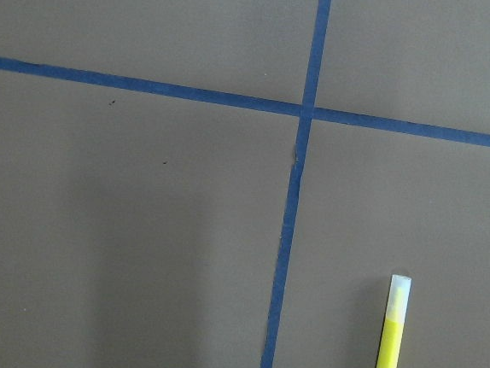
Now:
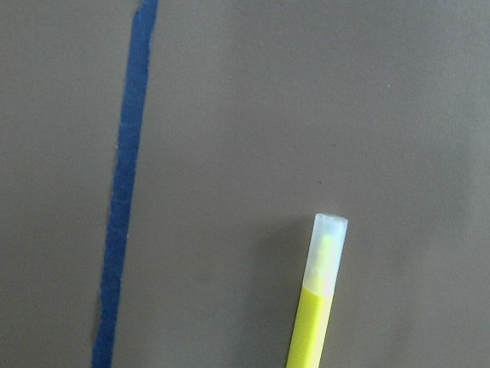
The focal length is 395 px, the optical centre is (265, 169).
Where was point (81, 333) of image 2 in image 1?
[256, 346]
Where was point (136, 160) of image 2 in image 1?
[290, 245]
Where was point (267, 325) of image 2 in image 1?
[364, 342]
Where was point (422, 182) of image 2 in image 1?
[452, 255]
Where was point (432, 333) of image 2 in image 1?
[463, 347]
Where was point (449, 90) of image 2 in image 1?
[465, 202]
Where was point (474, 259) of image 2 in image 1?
[486, 301]
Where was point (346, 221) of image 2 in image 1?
[410, 279]
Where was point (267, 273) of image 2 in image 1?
[364, 310]
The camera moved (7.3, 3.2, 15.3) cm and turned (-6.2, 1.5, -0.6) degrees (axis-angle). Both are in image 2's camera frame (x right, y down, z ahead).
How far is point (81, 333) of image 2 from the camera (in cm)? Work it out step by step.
Match in image 1: (256, 346)
Lens distortion: small
With the camera's turn undone = (256, 346) rotated by (6.2, -1.5, 0.6) degrees = (245, 297)
Disparity in x = 245 - 81 = 164 px
Pixels from centre = 245 - 265 = -20 px
Depth = (focal length * move right - pixels from centre * move ahead) / disparity = (395 * 7.3 - (-20) * 15.3) / 164 = (2883.5 - (-306)) / 164 = 3189.5 / 164 = 19.4 cm
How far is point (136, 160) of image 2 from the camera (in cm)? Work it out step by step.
Match in image 1: (290, 245)
Lens distortion: small
With the camera's turn undone = (290, 245) rotated by (6.2, -1.5, 0.6) degrees = (279, 202)
Disparity in x = 279 - 136 = 143 px
Pixels from centre = 279 - 265 = 14 px
Depth = (focal length * move right - pixels from centre * move ahead) / disparity = (395 * 7.3 - 14 * 15.3) / 143 = (2883.5 - 214.2) / 143 = 2669.3 / 143 = 18.7 cm
